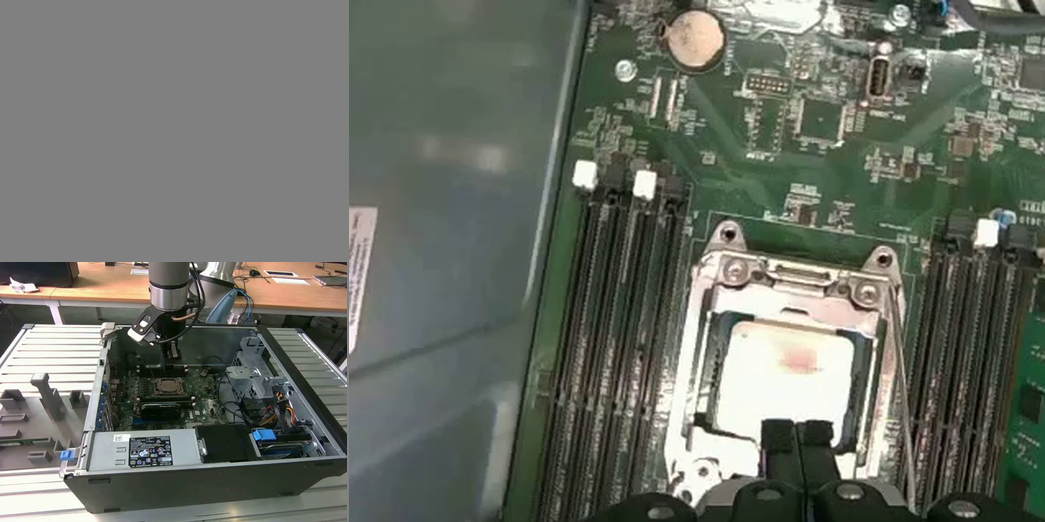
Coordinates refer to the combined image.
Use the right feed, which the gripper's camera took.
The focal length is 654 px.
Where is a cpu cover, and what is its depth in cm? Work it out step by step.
Pixel: (792, 276)
Edge pixels: (680, 355), (894, 388)
Size in pixels = √((894 − 680)² + (388 − 355)²) = 217 px
Real size ≈ 7.6 cm
Distance = focal length × real size / size in pixels = 654 × 7.6 / 217 = 22.9 cm
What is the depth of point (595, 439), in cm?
22.9
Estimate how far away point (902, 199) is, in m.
0.233
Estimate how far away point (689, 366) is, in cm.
22.9
